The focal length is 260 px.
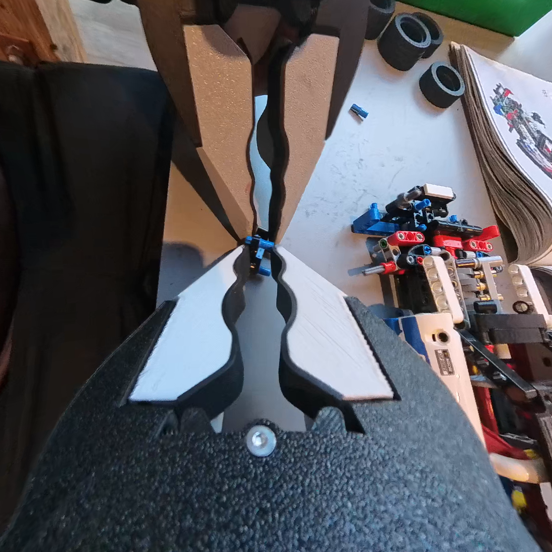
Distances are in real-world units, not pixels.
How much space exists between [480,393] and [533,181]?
0.191 metres

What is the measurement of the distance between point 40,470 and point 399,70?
14.36 inches

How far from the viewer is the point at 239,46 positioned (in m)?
0.110

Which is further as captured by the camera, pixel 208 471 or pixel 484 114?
pixel 484 114

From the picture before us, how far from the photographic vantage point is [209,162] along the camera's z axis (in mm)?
119

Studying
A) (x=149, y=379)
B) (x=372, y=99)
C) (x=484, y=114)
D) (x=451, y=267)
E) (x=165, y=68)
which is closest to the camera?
(x=149, y=379)

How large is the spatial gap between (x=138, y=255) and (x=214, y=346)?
0.190 meters

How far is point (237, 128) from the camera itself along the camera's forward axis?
0.378ft

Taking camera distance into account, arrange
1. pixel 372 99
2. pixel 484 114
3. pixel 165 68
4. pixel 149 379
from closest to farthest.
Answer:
1. pixel 149 379
2. pixel 165 68
3. pixel 372 99
4. pixel 484 114

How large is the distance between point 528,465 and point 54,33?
42.64 inches

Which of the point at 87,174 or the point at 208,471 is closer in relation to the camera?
the point at 208,471

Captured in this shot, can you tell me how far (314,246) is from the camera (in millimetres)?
182

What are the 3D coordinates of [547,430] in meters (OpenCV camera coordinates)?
(0.109, 0.062, 0.113)

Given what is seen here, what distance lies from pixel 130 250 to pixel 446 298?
0.780ft

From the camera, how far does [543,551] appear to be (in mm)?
108

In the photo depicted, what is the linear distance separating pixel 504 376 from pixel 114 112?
1.116 feet

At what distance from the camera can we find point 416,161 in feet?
0.784

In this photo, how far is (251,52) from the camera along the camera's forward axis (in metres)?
0.121

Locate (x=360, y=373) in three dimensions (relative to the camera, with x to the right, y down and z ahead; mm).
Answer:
(22, 26, 71)

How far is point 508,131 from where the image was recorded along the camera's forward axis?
0.873 feet

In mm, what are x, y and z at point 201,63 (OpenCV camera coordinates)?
(-29, -83, 99)

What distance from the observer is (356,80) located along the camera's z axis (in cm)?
23.9

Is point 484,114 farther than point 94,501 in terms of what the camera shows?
Yes
